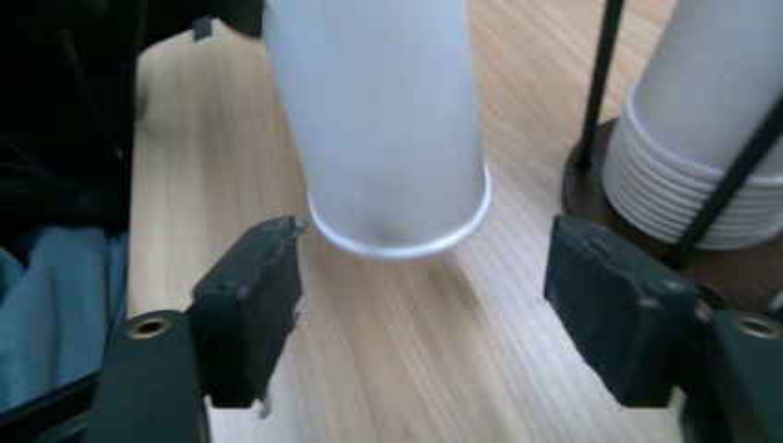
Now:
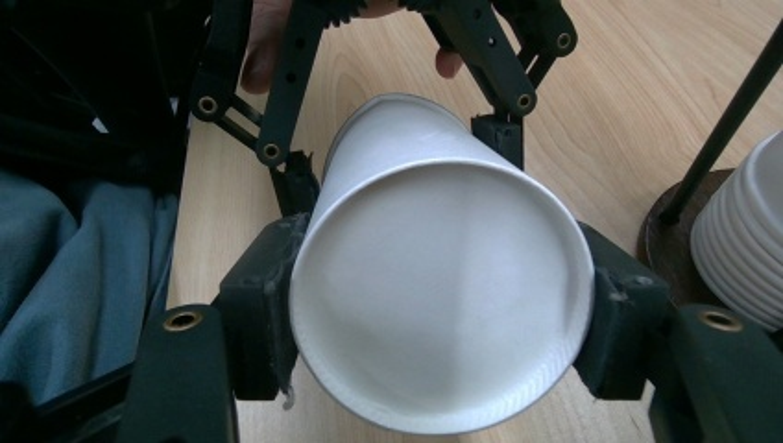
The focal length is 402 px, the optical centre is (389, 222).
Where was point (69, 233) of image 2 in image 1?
[16, 277]
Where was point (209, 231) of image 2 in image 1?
[163, 255]
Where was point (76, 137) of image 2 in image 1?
[16, 183]
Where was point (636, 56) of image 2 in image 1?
[540, 30]
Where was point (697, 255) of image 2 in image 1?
[608, 191]
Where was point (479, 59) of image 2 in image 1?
moved
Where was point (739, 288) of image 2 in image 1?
[644, 210]
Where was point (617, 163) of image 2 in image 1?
[535, 126]
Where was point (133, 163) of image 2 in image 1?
[81, 206]
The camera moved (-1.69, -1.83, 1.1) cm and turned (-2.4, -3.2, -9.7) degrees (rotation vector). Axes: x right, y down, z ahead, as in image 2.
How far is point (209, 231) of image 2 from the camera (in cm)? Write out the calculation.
Match in image 1: (163, 255)
Lens distortion: small
Corrected for the turn = (163, 255) rotated by (2.4, 3.2, 9.7) degrees = (191, 202)
Parallax in y = 202 - 231 = -29 px
Pixels from centre = 202 - 222 = -20 px
Depth = (focal length · move down - pixels from centre · move ahead) / parallax = (402 · (-1.83) - (-20) · 1.1) / (-29) = (-735.66 - (-22)) / (-29) = -713.66 / (-29) = 24.6 cm
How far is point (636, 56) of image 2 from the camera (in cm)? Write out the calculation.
Match in image 1: (540, 30)
Lens distortion: small
Corrected for the turn = (540, 30) rotated by (2.4, 3.2, 9.7) degrees = (603, 35)
Parallax in x = 603 - 636 = -33 px
Pixels from centre = 603 - 389 = 214 px
Depth = (focal length · move right - pixels from centre · move ahead) / parallax = (402 · (-1.69) - 214 · 1.1) / (-33) = (-679.38 - 235.4) / (-33) = -914.78 / (-33) = 27.7 cm
